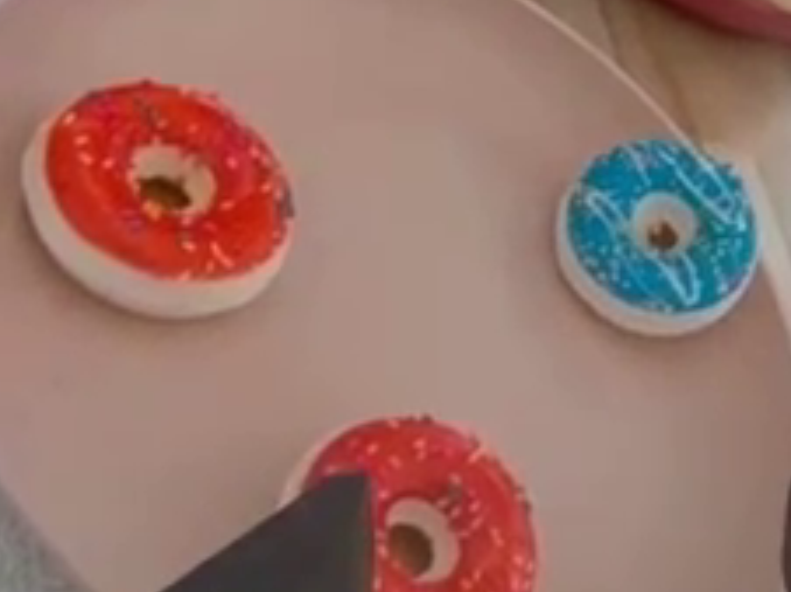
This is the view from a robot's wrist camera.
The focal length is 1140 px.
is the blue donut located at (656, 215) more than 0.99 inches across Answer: Yep
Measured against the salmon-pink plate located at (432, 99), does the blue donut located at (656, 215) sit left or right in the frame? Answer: right
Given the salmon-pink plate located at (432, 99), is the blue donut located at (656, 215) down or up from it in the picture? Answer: down
